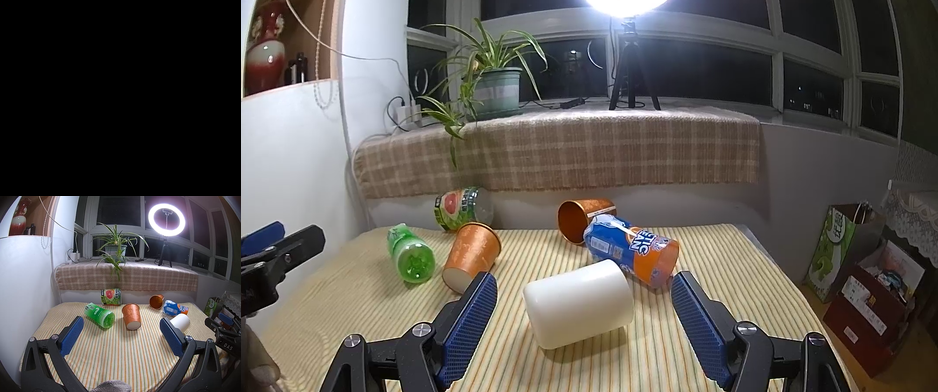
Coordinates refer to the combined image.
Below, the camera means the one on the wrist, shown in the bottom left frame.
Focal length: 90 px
breadth of the patterned orange paper cup at (132,318): 6.0 cm
line length the patterned orange paper cup at (132,318) to the grapefruit-labelled bottle at (111,296): 17.0 cm
